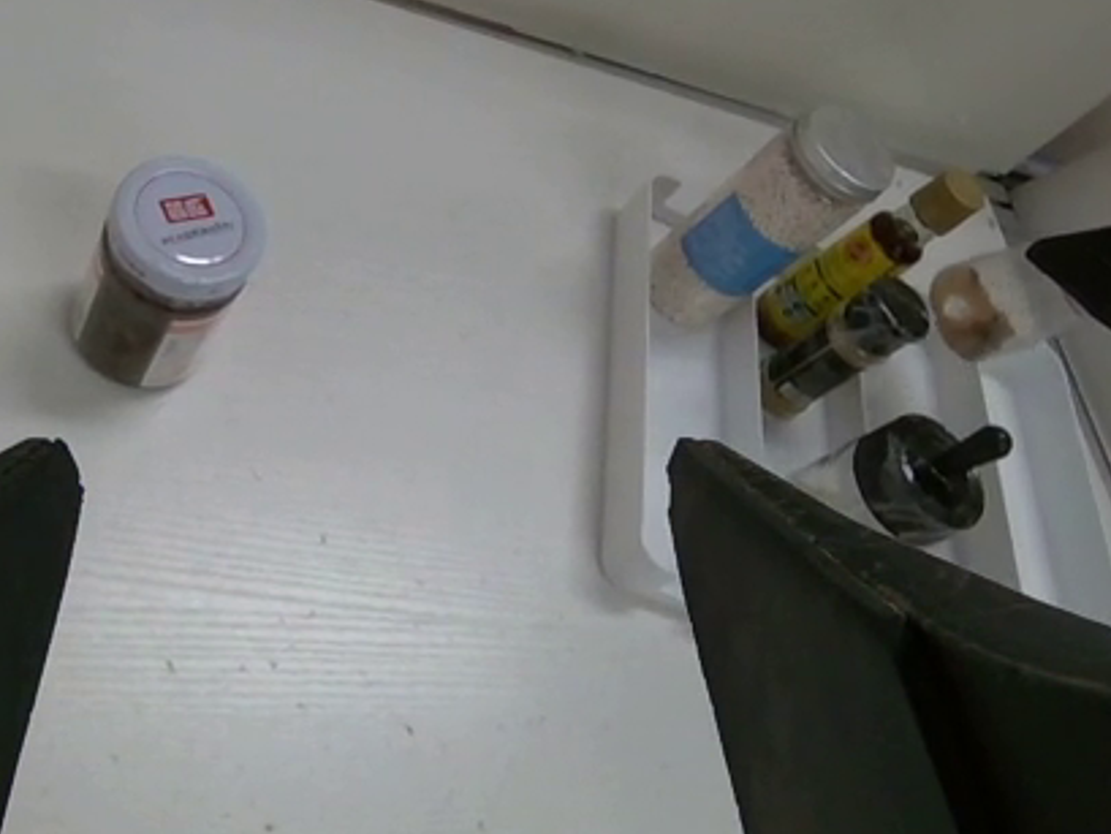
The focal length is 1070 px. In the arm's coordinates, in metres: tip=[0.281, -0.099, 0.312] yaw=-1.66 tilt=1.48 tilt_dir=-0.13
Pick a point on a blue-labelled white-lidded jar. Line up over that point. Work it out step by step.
Blue-labelled white-lidded jar: at (824, 167)
Going straight down, the gripper lands at: (43, 812)
Offset right in the image: about 0.304 m
Offset up in the image: about 0.296 m
Image right, in the arm's axes = (cos(yaw), sin(yaw)) = (cos(-1.66), sin(-1.66)) = (-0.089, -0.996)
Image up, in the arm's axes = (-sin(yaw), cos(yaw)) = (0.996, -0.089)
Move = offset right * image right + offset up * image up = 0.304 * (-0.089, -0.996) + 0.296 * (0.996, -0.089) = (0.268, -0.329) m
Target = tip + move = (0.281, -0.099) + (0.268, -0.329) = (0.549, -0.428) m
Distance to move = sqrt(0.268^2 + (-0.329)^2) = 0.424 m
Lined up already (within 0.02 m)? 0.424 >= 0.02, so no
